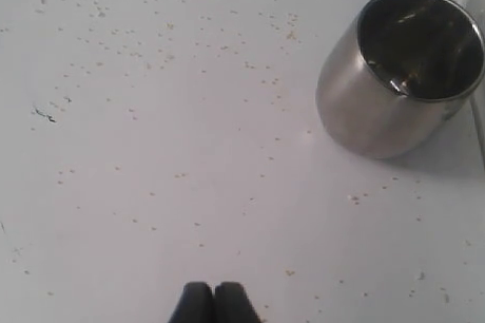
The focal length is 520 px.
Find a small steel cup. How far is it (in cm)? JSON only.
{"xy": [409, 60], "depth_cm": 29.4}
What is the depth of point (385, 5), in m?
0.27
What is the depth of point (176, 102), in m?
0.31
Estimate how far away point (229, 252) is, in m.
0.28
